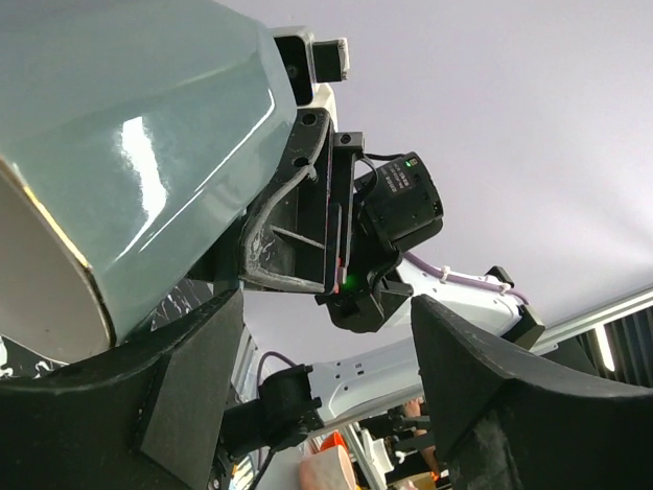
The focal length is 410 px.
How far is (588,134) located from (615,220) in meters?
0.190

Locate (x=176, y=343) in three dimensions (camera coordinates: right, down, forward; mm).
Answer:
(-35, 23, 94)

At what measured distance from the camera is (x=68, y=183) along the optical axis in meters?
0.091

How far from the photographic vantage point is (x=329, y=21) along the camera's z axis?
70.8 centimetres

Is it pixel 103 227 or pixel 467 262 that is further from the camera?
pixel 467 262

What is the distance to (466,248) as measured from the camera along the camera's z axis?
820 mm

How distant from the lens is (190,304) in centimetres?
63.8

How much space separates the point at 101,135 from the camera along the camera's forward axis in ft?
0.324

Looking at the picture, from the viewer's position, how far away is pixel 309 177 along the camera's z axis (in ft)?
0.680

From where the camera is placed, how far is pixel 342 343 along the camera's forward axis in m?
0.873

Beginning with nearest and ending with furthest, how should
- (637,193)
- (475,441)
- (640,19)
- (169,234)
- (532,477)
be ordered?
1. (532,477)
2. (475,441)
3. (169,234)
4. (640,19)
5. (637,193)

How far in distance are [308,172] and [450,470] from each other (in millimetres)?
143

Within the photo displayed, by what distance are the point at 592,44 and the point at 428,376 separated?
2.792ft

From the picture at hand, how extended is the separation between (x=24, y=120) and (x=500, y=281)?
1.594 feet

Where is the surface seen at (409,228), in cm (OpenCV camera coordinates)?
(6.2, -1.3, 30.7)

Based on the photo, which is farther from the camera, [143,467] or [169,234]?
[169,234]

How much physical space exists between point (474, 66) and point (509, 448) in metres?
0.786

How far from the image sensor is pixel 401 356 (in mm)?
515

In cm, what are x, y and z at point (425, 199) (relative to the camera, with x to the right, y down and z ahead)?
(7.2, -3.3, 29.5)

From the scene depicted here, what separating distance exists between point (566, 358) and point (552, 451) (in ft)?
3.559

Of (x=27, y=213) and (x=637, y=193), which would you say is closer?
(x=27, y=213)

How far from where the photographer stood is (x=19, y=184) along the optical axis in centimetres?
8.2

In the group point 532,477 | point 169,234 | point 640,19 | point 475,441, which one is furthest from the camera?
point 640,19
